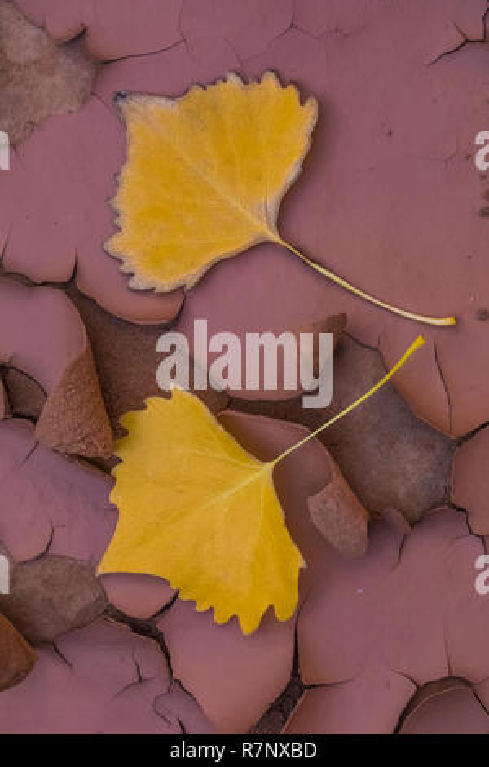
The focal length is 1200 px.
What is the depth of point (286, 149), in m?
0.322
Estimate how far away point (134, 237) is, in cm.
32.5
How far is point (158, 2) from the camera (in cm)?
32.8
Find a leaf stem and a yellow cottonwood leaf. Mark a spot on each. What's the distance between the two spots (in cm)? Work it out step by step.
Leaf stem: at (362, 294), depth ≈ 32.5 cm
Yellow cottonwood leaf: at (211, 180), depth ≈ 32.1 cm
Gap across the image ≈ 5.1 cm
Depth gap = 32.5 - 32.1 = 0.4 cm
Straight-line distance = √(gap across the image² + depth gap²) = √(5.1² + 0.4²) = 5.1 cm
